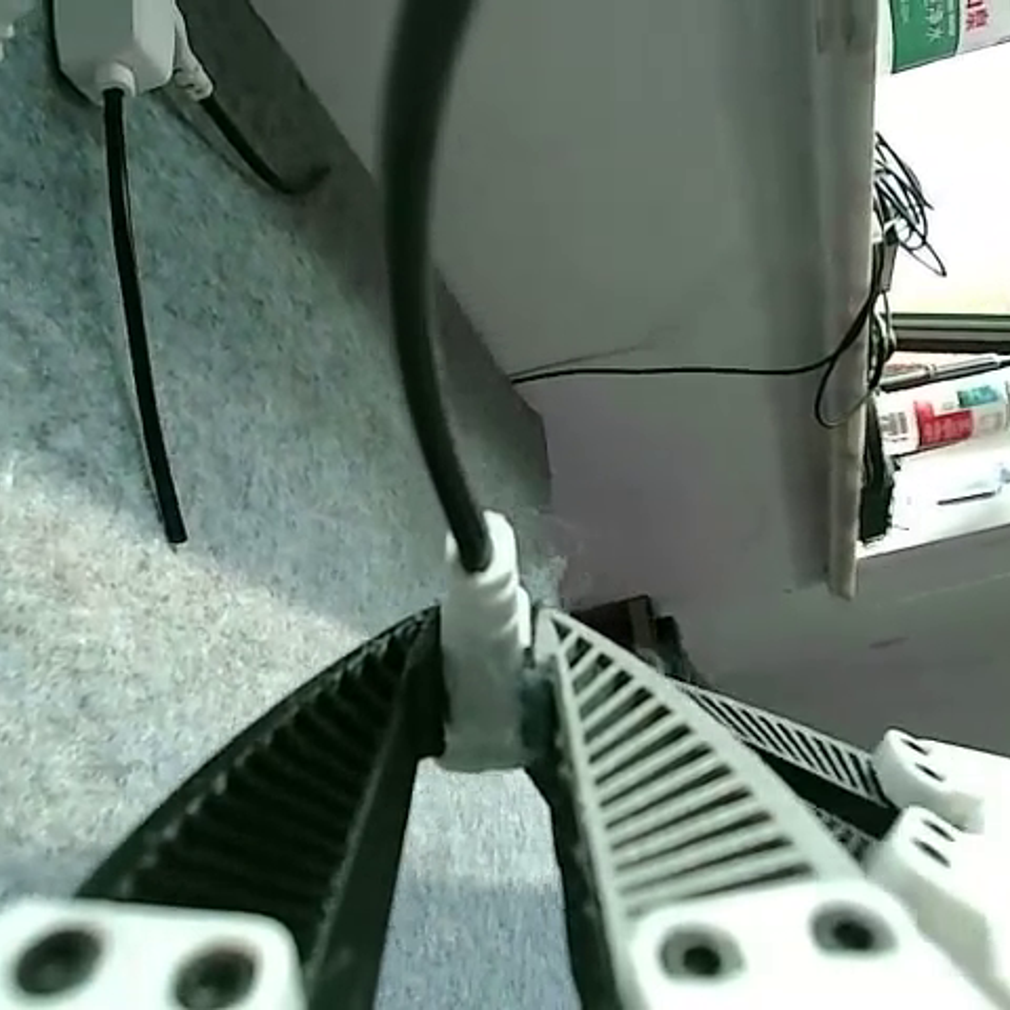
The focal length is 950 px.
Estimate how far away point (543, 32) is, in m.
0.461
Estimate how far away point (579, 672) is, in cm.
11.3
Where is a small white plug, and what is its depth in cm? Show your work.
Pixel: (487, 611)
Edges: (482, 771), (486, 512)
Size in pixels = sqrt((486 - 482)^2 + (771 - 512)^2) = 259 px
Physical size ≈ 3.5 cm
Distance = focal length * physical size / size in pixels = 950 * 3.5 / 259 = 12.8 cm
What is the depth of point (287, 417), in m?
0.385
